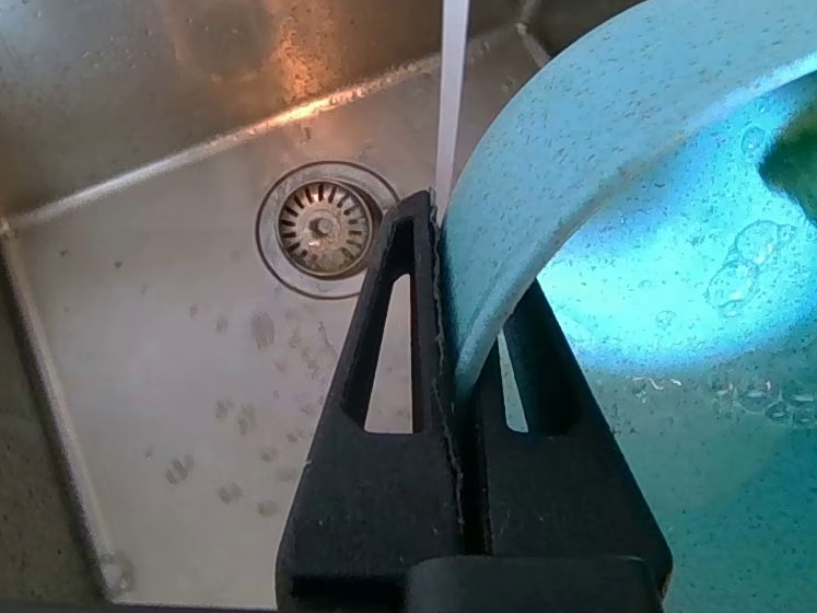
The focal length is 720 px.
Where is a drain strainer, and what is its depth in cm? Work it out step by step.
Pixel: (327, 201)
Edges: (293, 288), (345, 164)
Apparent size = sqrt((345 - 293)^2 + (288 - 164)^2) = 134 px
Actual size: about 11.5 cm
Distance from the camera = focal length * actual size / apparent size = 720 * 11.5 / 134 = 61.8 cm
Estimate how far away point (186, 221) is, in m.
0.585
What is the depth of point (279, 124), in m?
0.615
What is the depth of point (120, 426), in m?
0.522
